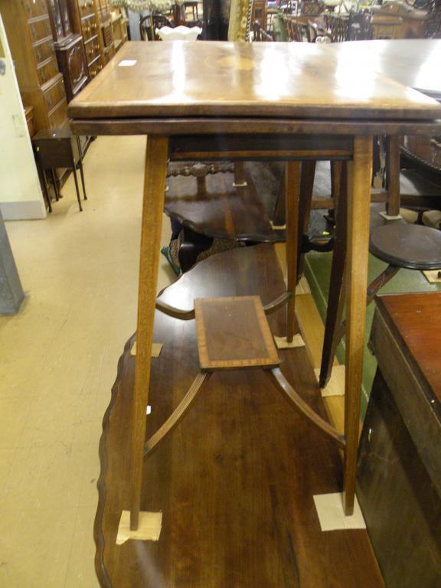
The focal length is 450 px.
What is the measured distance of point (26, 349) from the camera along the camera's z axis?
72.4 inches

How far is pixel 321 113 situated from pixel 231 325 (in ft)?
1.76

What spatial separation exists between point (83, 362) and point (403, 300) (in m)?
1.32

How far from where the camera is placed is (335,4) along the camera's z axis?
5.84 meters

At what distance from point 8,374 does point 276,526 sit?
1.22 metres

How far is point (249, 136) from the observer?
67 cm

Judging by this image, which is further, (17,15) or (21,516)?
(17,15)

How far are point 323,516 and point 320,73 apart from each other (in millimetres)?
888

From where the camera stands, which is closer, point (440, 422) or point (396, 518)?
point (440, 422)

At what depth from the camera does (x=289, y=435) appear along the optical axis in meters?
1.15

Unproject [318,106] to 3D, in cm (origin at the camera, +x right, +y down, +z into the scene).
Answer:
(13, -26, 61)

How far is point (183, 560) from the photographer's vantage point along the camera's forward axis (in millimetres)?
896

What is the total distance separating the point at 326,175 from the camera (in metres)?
2.41

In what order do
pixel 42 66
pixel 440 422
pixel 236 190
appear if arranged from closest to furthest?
pixel 440 422, pixel 236 190, pixel 42 66

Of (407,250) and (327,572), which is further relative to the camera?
(407,250)

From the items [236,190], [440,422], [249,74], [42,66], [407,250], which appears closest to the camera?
[440,422]

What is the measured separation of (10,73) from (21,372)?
171 centimetres

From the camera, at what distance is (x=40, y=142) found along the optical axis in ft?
8.96

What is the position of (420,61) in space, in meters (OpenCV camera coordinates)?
(0.62, -0.71, 1.38)

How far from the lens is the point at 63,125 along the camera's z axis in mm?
3229

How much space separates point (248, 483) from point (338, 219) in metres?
0.63

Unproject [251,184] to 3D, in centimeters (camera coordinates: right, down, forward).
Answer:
(16, -56, 227)

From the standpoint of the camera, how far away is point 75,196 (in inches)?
128
